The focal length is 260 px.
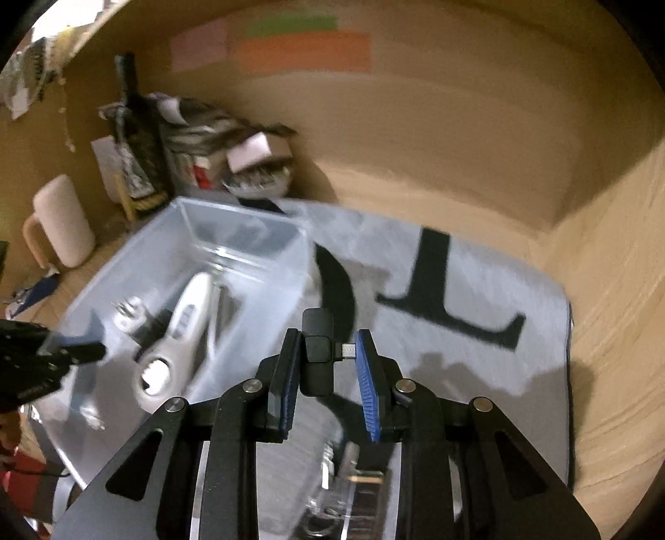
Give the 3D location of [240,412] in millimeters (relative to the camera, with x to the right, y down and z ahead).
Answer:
(-25, 40, 65)

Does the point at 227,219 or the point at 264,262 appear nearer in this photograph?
the point at 227,219

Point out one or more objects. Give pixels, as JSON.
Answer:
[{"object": "clear bin", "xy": [179, 266]}]

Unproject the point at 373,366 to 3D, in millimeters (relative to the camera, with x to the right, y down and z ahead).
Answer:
(17, 32, 88)

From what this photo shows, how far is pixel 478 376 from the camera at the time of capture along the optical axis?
0.189 meters

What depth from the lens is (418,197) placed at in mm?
354

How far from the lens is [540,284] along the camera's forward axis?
0.768 ft

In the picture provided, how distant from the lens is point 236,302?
0.792ft

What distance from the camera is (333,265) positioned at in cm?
28.1

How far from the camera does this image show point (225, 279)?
0.860ft

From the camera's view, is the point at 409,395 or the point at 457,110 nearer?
the point at 409,395

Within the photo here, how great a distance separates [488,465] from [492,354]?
0.203 metres

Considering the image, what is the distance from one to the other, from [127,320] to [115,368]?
0.054m

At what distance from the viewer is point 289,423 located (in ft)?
0.234

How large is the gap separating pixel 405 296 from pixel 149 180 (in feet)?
1.194

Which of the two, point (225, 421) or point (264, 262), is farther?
point (264, 262)

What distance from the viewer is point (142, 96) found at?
21.6cm

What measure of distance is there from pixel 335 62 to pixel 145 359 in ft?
1.309
